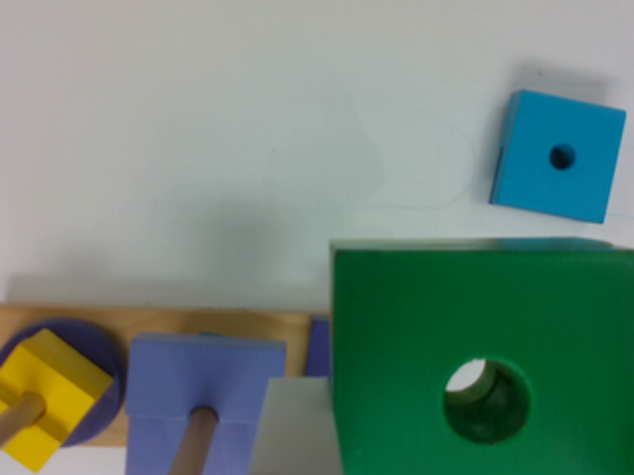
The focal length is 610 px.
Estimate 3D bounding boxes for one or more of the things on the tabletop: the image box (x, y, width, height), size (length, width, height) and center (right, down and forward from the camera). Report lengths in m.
- blue block: [491, 91, 135, 133]; [0.070, 0.069, 0.026]; [0.148, -0.050, 0.385] m

